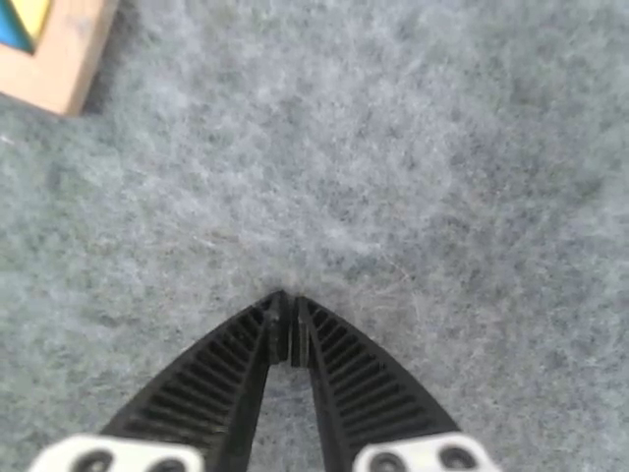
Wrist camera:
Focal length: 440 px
measured depth of the point at column 469, row 28 (millimetres):
115
depth reading for the point at column 264, row 333 (millimetres):
106
depth at the point at column 441, row 159 (millimetres):
121
dist the point at column 469, row 28 to the point at column 264, row 333 (millimetres):
94
estimated depth of the point at column 185, row 138 (millimetres):
110
measured depth of the point at column 307, row 414 (millimetres):
126
